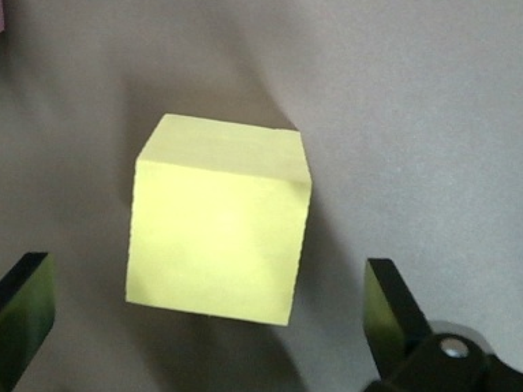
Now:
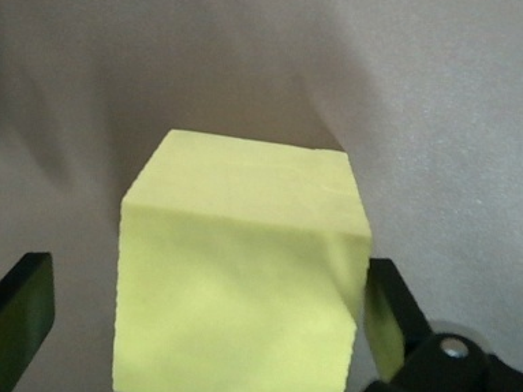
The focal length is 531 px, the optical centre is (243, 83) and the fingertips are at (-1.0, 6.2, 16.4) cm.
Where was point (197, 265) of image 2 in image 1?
[190, 205]
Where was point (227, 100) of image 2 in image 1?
[208, 91]
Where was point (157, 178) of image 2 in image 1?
[159, 146]
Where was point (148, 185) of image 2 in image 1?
[153, 150]
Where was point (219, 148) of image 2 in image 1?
[202, 126]
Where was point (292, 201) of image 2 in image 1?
[257, 162]
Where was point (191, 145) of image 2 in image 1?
[182, 124]
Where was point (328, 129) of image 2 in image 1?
[285, 114]
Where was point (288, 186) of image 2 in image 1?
[254, 153]
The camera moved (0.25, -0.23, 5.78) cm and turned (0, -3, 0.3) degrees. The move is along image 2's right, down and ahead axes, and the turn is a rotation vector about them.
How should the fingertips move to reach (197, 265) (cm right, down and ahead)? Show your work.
Match in image 1: (190, 205)
Lens distortion: small
With the camera's turn undone = (190, 205) rotated by (0, 3, -0.3) degrees = (219, 205)
Parallax in y = 205 - 265 = -60 px
Pixels from centre = 205 - 83 = 122 px
Depth = (focal length * move down - pixels from centre * move ahead) / parallax = (531 * (-0.23) - 122 * 5.78) / (-60) = (-122.13 - 705.16) / (-60) = -827.29 / (-60) = 13.8 cm
Right of the camera = (x - centre x) * depth / focal length = (197 - 243) * 13.8 / 531 = -1.2 cm
Down from the camera = (y - centre y) * depth / focal length = (265 - 83) * 13.8 / 531 = 4.7 cm
Offset = (right, down, depth) - fingertips = (-1.2, 4.7, 13.8) - (-1.0, 6.2, 16.4) = (-0.2, -1.5, -2.6) cm
Between the fingers? maybe
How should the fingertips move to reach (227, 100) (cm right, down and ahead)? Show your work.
Match in image 1: (208, 91)
Lens distortion: small, but the parallax is too slight for a reliable depth
Depth ~ 18.8 cm
Right of the camera = (x - centre x) * depth / focal length = (227 - 243) * 18.8 / 531 = -0.6 cm
Down from the camera = (y - centre y) * depth / focal length = (100 - 83) * 18.8 / 531 = 0.6 cm
Offset = (right, down, depth) - fingertips = (-0.6, 0.6, 18.8) - (-1.0, 6.2, 16.4) = (0.4, -5.6, 2.4) cm
Between the fingers? no
